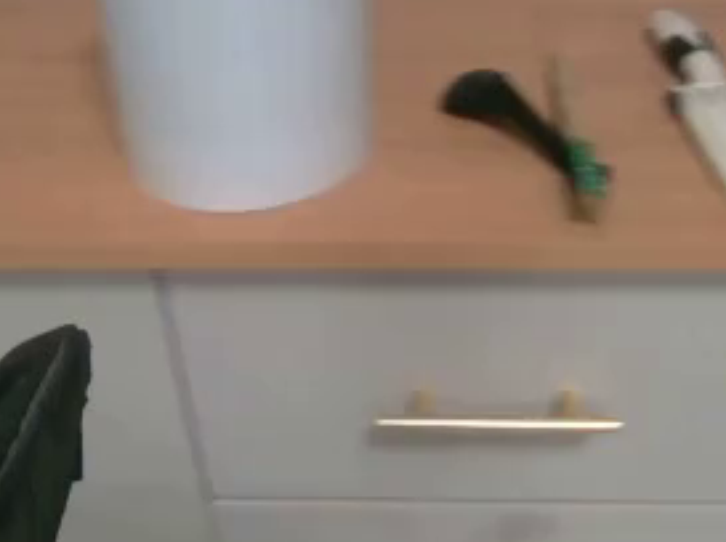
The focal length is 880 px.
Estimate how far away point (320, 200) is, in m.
0.42
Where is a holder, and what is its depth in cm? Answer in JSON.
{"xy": [230, 35], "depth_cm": 36.0}
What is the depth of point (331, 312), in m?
0.44
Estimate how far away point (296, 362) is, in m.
0.47
